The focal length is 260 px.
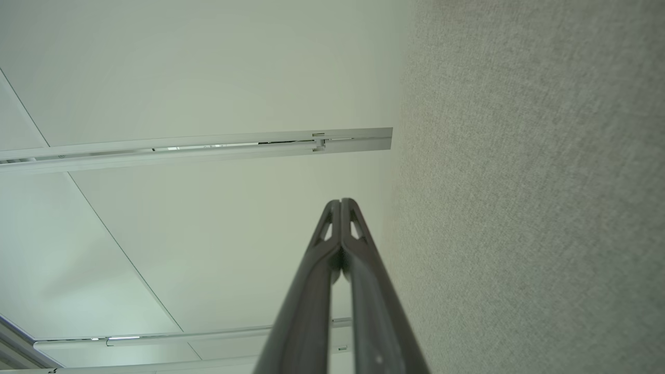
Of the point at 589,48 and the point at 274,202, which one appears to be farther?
the point at 274,202

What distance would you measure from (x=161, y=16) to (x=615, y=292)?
2.449 ft

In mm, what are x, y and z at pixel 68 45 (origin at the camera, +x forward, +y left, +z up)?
(519, 562, 299)

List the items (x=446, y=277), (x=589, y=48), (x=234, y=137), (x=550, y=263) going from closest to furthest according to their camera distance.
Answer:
(x=589, y=48) < (x=550, y=263) < (x=446, y=277) < (x=234, y=137)

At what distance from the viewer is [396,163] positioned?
39.7 centimetres

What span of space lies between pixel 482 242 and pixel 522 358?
0.251 ft

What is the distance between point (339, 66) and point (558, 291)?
0.606m

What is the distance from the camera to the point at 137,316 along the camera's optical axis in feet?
3.130

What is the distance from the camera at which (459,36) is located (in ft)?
0.660

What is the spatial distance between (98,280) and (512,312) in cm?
115.0

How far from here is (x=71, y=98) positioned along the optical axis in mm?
574

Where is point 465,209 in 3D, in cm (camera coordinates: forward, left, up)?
(21.0, -11.0, -1.9)

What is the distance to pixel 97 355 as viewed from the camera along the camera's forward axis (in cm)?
105.4

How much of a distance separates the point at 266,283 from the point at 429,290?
0.802 m

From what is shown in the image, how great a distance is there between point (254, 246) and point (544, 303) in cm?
82.4

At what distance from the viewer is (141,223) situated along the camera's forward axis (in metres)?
0.753

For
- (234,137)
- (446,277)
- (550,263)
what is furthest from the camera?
(234,137)

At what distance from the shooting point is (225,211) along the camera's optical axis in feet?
2.543

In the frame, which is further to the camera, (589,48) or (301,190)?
(301,190)

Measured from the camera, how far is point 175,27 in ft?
1.750

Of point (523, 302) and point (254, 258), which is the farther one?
point (254, 258)

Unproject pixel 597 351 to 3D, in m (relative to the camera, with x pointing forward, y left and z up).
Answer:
(0.115, -0.128, -0.080)

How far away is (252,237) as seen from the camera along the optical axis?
2.754ft
